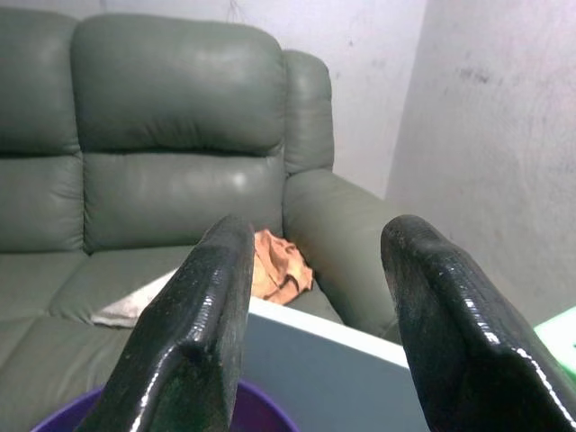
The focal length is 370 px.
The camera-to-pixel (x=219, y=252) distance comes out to 7 centimeters.
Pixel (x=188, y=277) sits 7 centimeters from the camera.
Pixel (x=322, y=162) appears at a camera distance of 110 centimeters.
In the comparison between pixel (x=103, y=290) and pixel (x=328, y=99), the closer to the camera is pixel (x=103, y=290).
